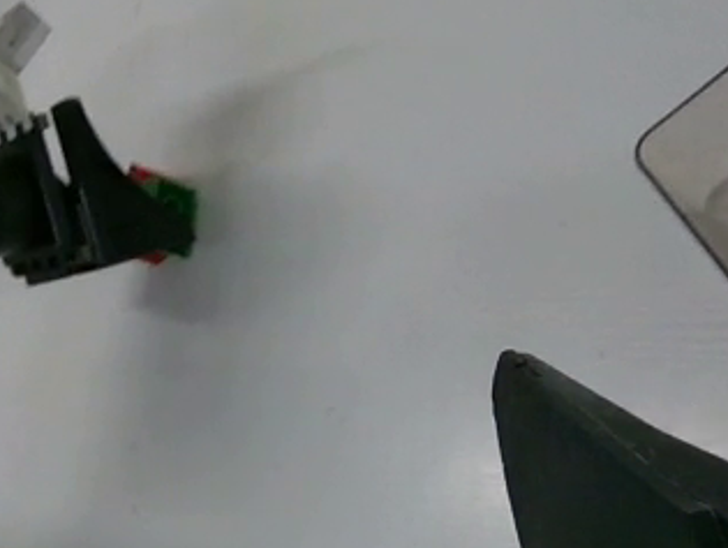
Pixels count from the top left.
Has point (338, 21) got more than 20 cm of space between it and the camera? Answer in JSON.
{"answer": true}
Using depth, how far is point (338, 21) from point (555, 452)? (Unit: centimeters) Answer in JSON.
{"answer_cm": 46.2}
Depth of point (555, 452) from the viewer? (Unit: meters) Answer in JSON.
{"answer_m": 0.120}
